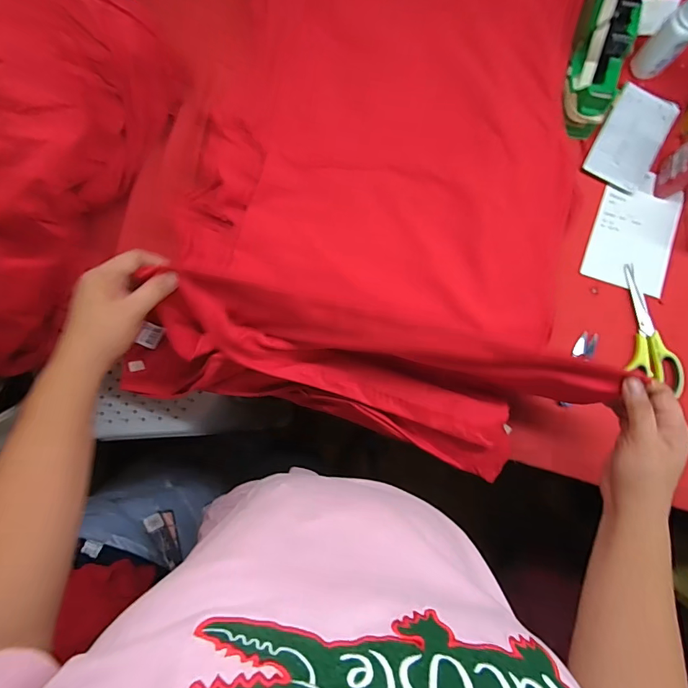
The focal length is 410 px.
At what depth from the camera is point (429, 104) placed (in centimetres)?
55.0

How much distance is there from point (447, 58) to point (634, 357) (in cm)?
48.0

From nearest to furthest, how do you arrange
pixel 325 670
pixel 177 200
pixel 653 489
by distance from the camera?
pixel 325 670 → pixel 653 489 → pixel 177 200

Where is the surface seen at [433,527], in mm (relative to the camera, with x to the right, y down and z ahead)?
(86, 174, 383)

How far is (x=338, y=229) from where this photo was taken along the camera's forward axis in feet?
1.75

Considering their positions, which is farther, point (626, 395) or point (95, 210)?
point (95, 210)

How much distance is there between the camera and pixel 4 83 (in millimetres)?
444

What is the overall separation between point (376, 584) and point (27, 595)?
280mm

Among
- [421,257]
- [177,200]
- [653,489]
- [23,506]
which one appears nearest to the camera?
[23,506]

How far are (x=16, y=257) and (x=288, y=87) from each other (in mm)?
410

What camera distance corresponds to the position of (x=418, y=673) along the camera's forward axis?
0.21m

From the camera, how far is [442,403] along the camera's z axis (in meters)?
0.49

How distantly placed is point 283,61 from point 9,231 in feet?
1.32

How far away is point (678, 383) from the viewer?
53.2 cm

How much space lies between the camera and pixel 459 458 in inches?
20.43

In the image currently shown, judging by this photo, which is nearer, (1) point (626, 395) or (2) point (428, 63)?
(1) point (626, 395)

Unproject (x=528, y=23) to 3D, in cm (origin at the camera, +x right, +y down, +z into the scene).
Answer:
(24.1, -41.5, 52.1)

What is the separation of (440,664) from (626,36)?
0.66 metres

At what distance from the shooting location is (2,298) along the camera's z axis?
533mm

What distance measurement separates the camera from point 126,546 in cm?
83.4

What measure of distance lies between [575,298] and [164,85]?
62.3 centimetres

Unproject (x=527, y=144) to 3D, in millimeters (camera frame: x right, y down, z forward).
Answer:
(234, -254, 510)

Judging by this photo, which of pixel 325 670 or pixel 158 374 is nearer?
pixel 325 670
